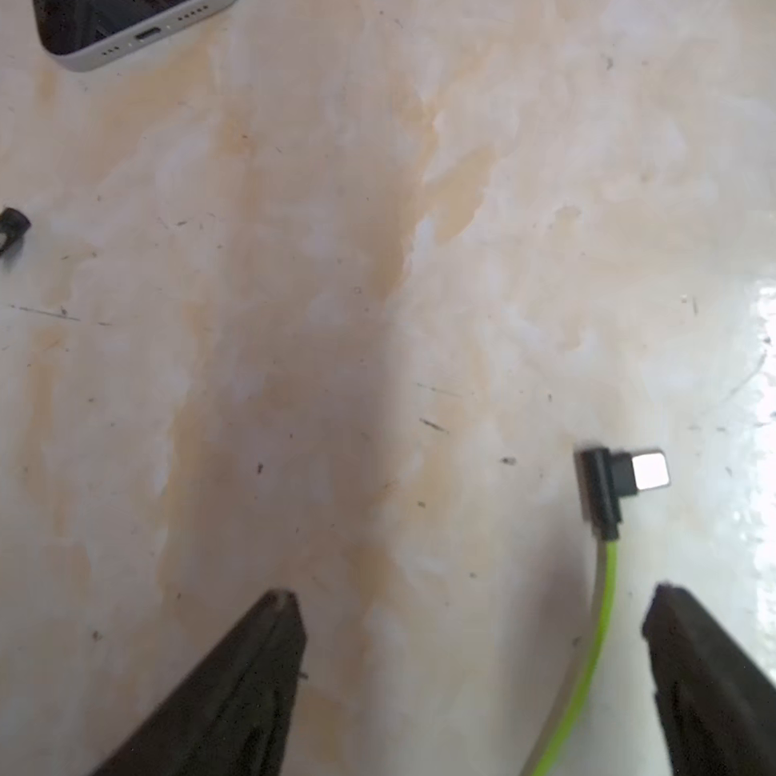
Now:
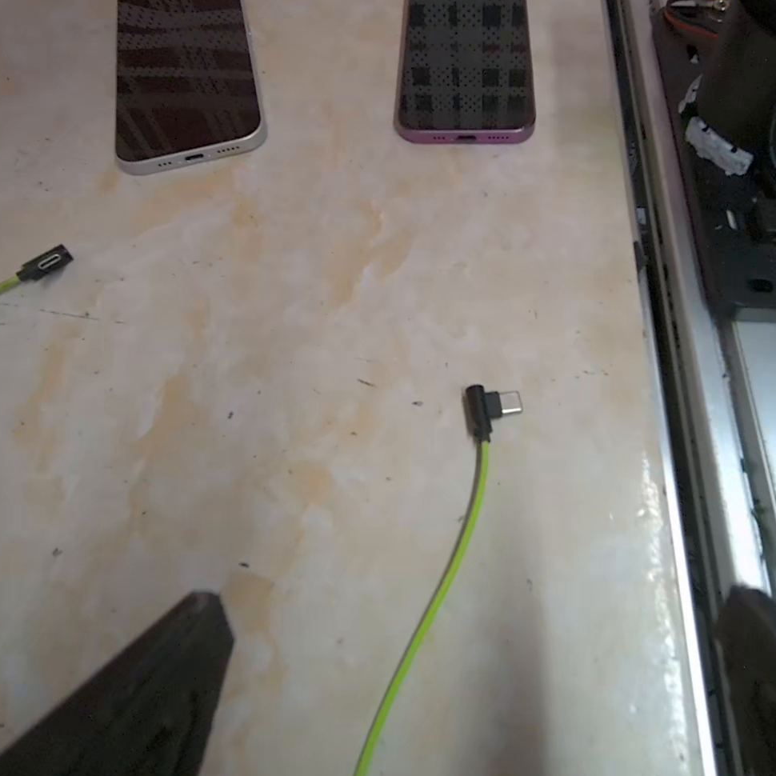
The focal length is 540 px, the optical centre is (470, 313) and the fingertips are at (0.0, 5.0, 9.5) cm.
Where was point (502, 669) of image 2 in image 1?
out of view
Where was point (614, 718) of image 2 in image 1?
out of view
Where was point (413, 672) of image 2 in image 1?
out of view
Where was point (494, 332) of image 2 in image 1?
[624, 339]
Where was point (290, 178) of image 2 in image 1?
[290, 56]
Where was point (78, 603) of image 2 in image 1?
[131, 700]
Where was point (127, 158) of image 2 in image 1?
[58, 48]
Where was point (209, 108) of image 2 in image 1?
out of view
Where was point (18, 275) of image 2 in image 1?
out of view
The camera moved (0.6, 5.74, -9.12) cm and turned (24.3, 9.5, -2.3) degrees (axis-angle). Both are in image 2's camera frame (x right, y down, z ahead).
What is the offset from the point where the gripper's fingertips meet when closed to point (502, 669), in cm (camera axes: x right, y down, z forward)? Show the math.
In image 1: out of view, so can't triangulate
Estimated depth ≈ 16.0 cm
Right of the camera ≈ 0.9 cm
Down from the camera ≈ 9.9 cm
Offset = (right, down, depth) - fingertips = (0.9, 9.9, 16.0) - (0.0, 5.0, 9.5) = (0.9, 4.9, 6.5) cm
Would the fingertips close on that exact spot? no
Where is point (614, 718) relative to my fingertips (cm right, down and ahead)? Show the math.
In image 1: out of view, so can't triangulate
Estimated depth ≈ 15.4 cm
Right of the camera ≈ 4.1 cm
Down from the camera ≈ 10.8 cm
Offset = (right, down, depth) - fingertips = (4.1, 10.8, 15.4) - (0.0, 5.0, 9.5) = (4.1, 5.8, 5.9) cm
Would the fingertips close on that exact spot? no
